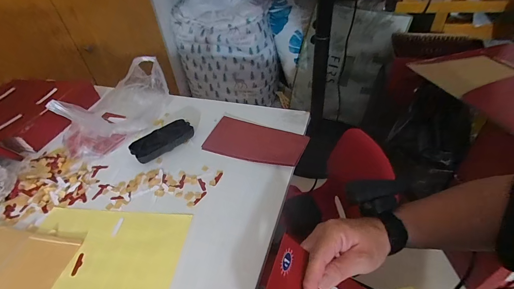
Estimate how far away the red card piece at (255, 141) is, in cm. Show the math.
Edges: (210, 132), (301, 155)
Real span ≈ 17.1 cm
Span in pixels = √((301 − 210)² + (155 − 132)²) = 94 px
Focal length ≈ 270 px
Depth = focal length × real span / span in pixels = 270 × 17.1 / 94 = 49.1 cm
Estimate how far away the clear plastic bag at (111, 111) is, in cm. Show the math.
Edges: (63, 139), (167, 85)
Real span ≈ 22.4 cm
Span in pixels = √((167 − 63)² + (139 − 85)²) = 117 px
Depth = focal length × real span / span in pixels = 270 × 22.4 / 117 = 51.7 cm
